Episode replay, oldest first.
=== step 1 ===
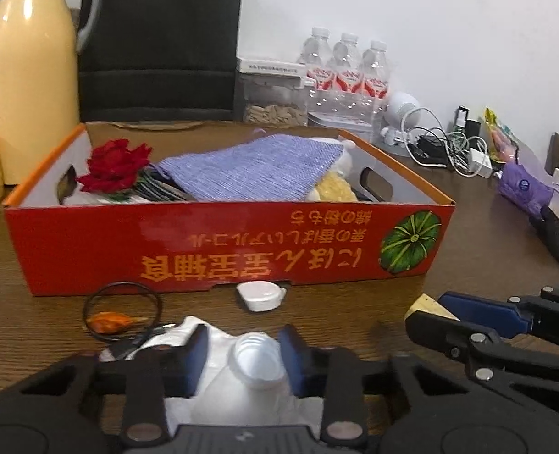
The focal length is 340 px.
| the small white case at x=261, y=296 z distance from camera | 21.3 centimetres |
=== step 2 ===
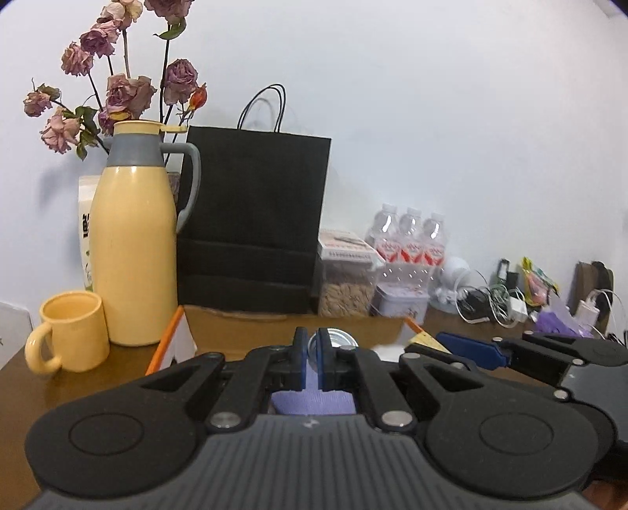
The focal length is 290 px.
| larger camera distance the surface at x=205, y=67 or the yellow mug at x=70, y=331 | the surface at x=205, y=67 |
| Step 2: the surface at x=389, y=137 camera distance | 59.3 centimetres |
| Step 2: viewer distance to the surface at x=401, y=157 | 61.0 centimetres |
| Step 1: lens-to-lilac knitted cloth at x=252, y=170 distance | 25.9 centimetres |
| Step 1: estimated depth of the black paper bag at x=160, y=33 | 43.9 centimetres |
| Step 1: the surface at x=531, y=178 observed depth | 51.4 centimetres |
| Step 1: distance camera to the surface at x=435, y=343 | 15.6 centimetres |
